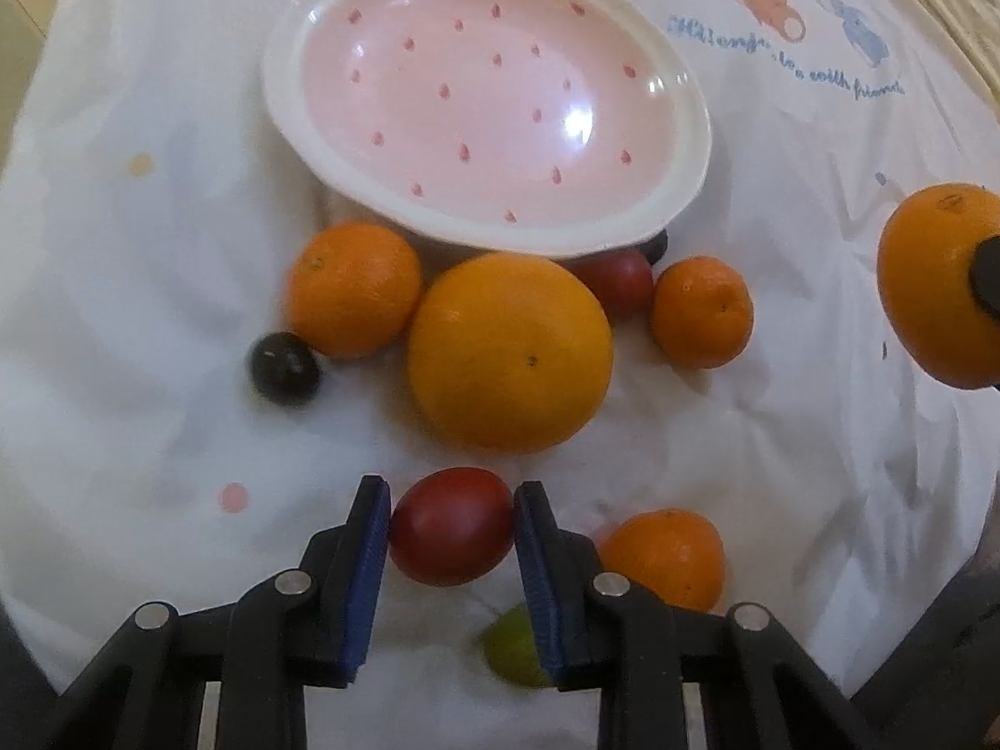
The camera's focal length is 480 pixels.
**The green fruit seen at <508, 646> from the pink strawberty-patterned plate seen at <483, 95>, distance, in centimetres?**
21.7 cm

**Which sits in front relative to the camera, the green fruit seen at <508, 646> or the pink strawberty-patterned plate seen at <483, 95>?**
The green fruit

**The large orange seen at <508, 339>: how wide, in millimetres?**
59 mm

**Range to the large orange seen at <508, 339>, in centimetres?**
12.6 cm

